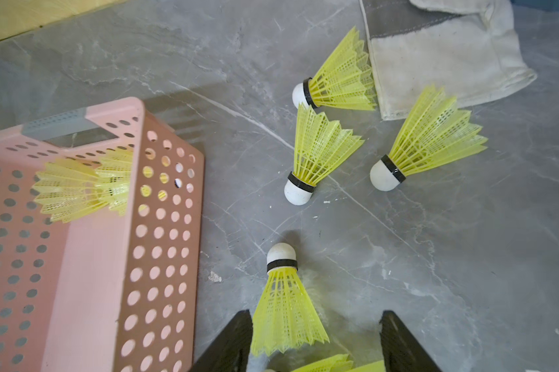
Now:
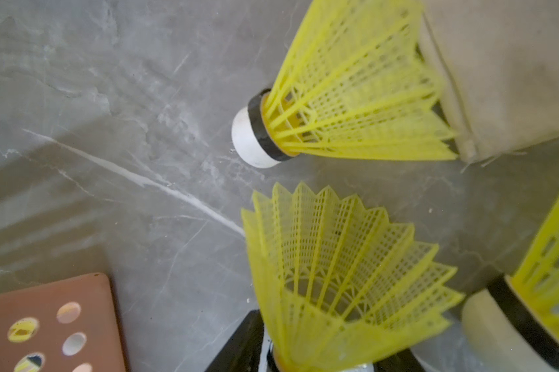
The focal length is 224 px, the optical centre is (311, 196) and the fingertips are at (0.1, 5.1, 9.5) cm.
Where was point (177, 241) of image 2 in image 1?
[247, 143]
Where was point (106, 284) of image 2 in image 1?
[204, 158]
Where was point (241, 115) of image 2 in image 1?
[298, 85]
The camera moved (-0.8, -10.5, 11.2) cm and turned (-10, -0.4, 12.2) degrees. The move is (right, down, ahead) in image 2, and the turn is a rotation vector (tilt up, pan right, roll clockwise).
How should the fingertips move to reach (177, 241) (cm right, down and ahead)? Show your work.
In image 1: (247, 143)
Lens distortion: small
With the camera's turn undone = (247, 143) rotated by (10, 0.4, -12.2) degrees = (231, 116)
Shift in y = 116 − 241 = -125 px
Pixels from centre = 116 − 196 = -80 px
Depth = (focal length × move down − pixels from centre × move ahead) / shift = (224 × (-10.5) − (-80) × 11.2) / (-125) = (-2352 − (-896)) / (-125) = -1456 / (-125) = 11.6 cm
Right of the camera = (x − centre x) × depth / focal length = (177 − 311) × 11.6 / 224 = -6.9 cm
Down from the camera = (y − centre y) × depth / focal length = (241 − 196) × 11.6 / 224 = 2.3 cm
From the fingertips = (right, down, depth) − fingertips = (-6.9, 2.3, 11.6) − (0.1, 5.1, 9.5) = (-7.0, -2.8, 2.1) cm
Would the fingertips close on that exact spot? no
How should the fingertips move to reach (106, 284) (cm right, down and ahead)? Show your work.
In image 1: (204, 158)
Lens distortion: small, but non-square pixels can throw off triangulation
Depth by eye ≈ 13.0 cm
Right of the camera ≈ -12.0 cm
Down from the camera ≈ 4.8 cm
From the fingertips = (right, down, depth) − fingertips = (-12.0, 4.8, 13.0) − (0.1, 5.1, 9.5) = (-12.1, -0.3, 3.5) cm
Would the fingertips close on that exact spot? no
